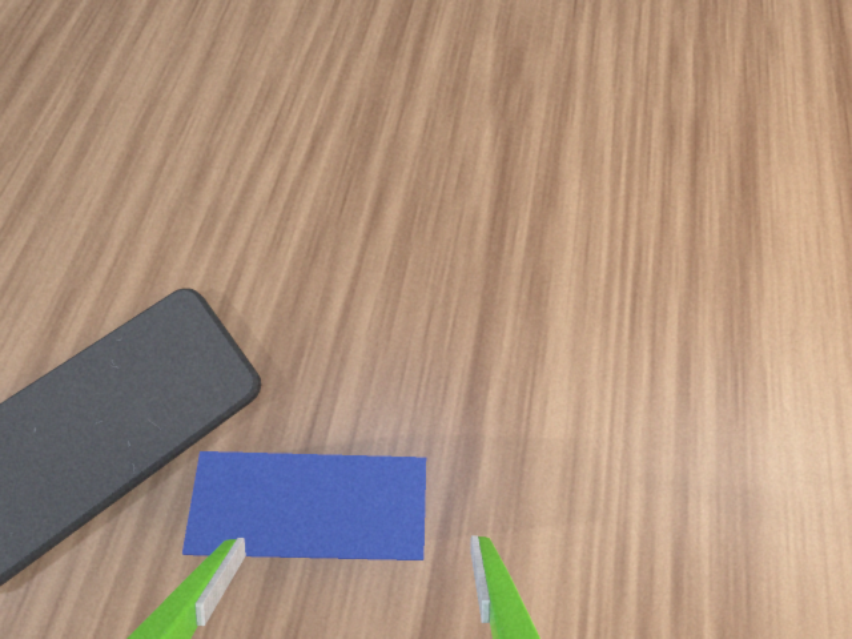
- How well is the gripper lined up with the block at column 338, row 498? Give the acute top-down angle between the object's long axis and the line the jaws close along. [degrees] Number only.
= 2
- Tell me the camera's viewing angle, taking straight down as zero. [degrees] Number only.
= 19
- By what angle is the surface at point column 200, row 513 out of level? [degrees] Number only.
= 0
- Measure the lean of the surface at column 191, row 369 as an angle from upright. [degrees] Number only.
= 90
